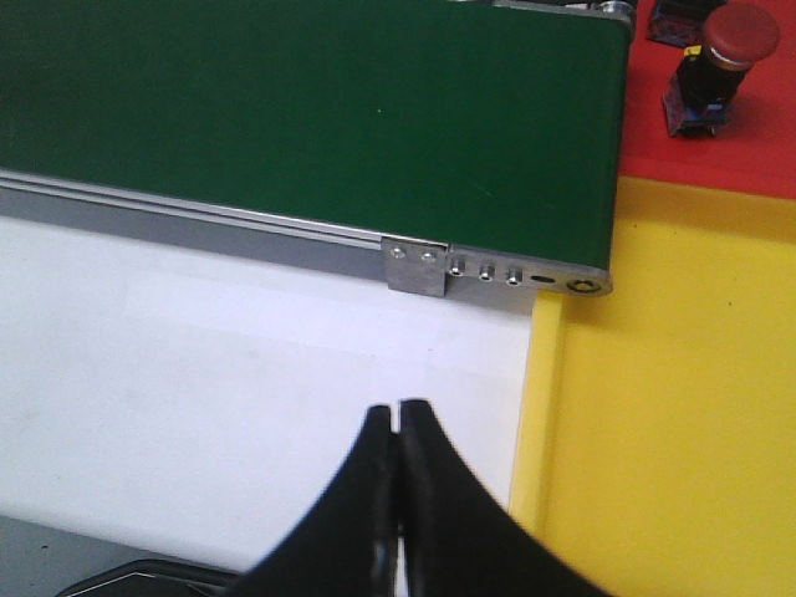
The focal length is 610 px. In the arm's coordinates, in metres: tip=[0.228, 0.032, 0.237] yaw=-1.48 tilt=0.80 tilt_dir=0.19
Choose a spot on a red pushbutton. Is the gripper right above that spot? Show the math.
Red pushbutton: at (741, 31)
Spot straight below the gripper: (449, 523)
Error right in the image ≈ 0.166 m
Error up in the image ≈ 0.224 m
Image right, in the arm's axes = (cos(yaw), sin(yaw)) = (cos(-1.48), sin(-1.48)) = (0.091, -0.996)
Image up, in the arm's axes = (-sin(yaw), cos(yaw)) = (0.996, 0.091)
Move = error right * image right + error up * image up = 0.166 * (0.091, -0.996) + 0.224 * (0.996, 0.091) = (0.238, -0.145) m
Goal = tip + move = (0.228, 0.032) + (0.238, -0.145) = (0.466, -0.113) m
Length of the move = sqrt(0.238^2 + (-0.145)^2) = 0.279 m
Lined up (within 0.02 m)? 0.279 >= 0.02, so no
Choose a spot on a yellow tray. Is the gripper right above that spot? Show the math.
Yellow tray: at (656, 472)
Spot straight below the gripper: (449, 523)
Error right in the image ≈ 0.107 m
Error up in the image ≈ 0.021 m
Image right, in the arm's axes = (cos(yaw), sin(yaw)) = (cos(-1.48), sin(-1.48)) = (0.091, -0.996)
Image up, in the arm's axes = (-sin(yaw), cos(yaw)) = (0.996, 0.091)
Move = error right * image right + error up * image up = 0.107 * (0.091, -0.996) + 0.021 * (0.996, 0.091) = (0.031, -0.105) m
Goal = tip + move = (0.228, 0.032) + (0.031, -0.105) = (0.259, -0.073) m
Length of the move = sqrt(0.031^2 + (-0.105)^2) = 0.109 m
Lined up (within 0.02 m)? 0.109 >= 0.02, so no
